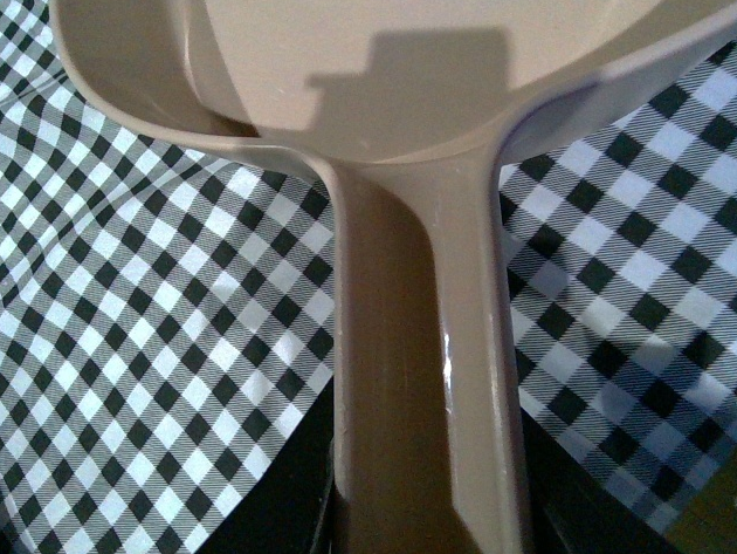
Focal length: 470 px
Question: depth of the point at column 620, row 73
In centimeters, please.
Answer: 7.3 cm

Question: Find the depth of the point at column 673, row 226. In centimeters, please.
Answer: 15.4 cm

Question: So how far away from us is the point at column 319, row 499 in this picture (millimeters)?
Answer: 67 mm

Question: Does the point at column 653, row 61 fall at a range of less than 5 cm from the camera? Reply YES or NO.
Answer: NO

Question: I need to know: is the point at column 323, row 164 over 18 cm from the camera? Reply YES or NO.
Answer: NO

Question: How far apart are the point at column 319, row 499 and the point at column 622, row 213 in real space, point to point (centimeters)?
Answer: 14.2 cm

